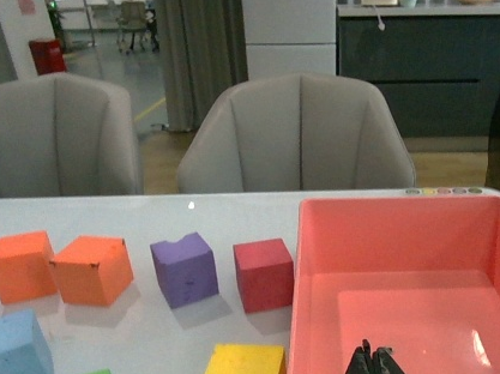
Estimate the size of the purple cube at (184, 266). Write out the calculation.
Actual span ≈ 7.3 cm
Edges: (178, 241), (194, 302)
Span in pixels = √((194 - 178)² + (302 - 241)²) = 63 px
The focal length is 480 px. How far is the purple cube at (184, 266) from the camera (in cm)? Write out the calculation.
Depth = focal length × actual span / span in pixels = 480 × 7.3 / 63 = 55.6 cm
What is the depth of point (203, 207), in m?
0.81
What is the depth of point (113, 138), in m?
0.97
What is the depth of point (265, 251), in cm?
54.9
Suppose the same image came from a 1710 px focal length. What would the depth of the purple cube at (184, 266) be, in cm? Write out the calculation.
Depth = focal length × actual span / span in pixels = 1710 × 7.3 / 63 = 198.1 cm
